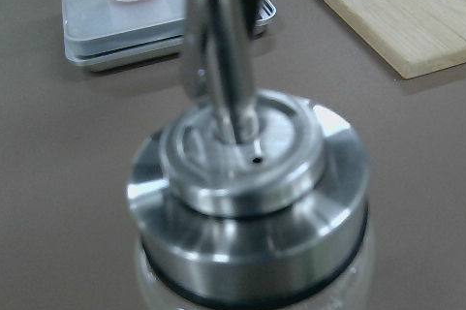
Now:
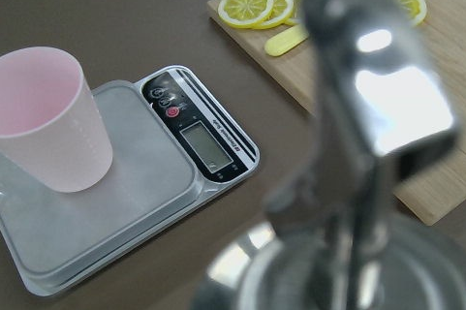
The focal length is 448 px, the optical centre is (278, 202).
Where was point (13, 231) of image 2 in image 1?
[69, 16]
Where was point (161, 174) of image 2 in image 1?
hidden
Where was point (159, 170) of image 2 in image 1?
hidden
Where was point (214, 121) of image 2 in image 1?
out of view
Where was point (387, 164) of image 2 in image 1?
on the gripper
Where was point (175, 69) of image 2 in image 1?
out of view
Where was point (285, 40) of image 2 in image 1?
out of view
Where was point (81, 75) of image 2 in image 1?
out of view
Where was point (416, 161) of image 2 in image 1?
on the gripper
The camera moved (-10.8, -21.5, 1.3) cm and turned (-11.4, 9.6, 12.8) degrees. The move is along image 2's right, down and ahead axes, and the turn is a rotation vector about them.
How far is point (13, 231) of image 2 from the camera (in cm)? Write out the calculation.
Same point in image 1: (69, 16)
Lens distortion: small
Without the rotation = (69, 16) rotated by (11.4, -9.6, -12.8) degrees = (-119, -54)
Shift in y = -54 - 231 = -285 px
Pixels from centre = -54 - 202 = -256 px
Depth = (focal length × move down - pixels from centre × move ahead) / shift = (448 × (-21.5) - (-256) × 1.3) / (-285) = (-9632 - (-332.8)) / (-285) = -9299.2 / (-285) = 32.6 cm
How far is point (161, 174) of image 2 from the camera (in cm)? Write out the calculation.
Same point in image 1: hidden, so can't triangulate
Estimated depth ≈ 34.7 cm
